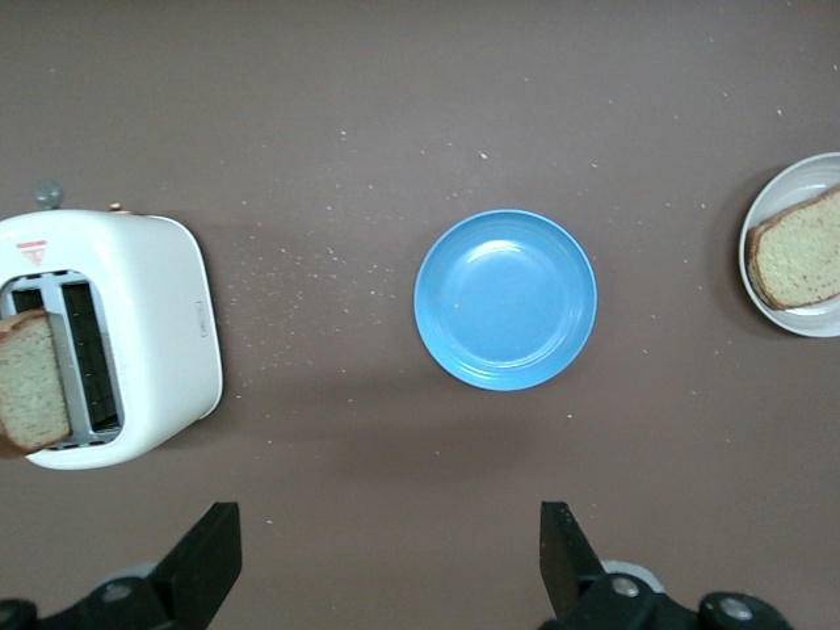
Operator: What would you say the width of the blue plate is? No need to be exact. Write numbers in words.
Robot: Twenty centimetres.
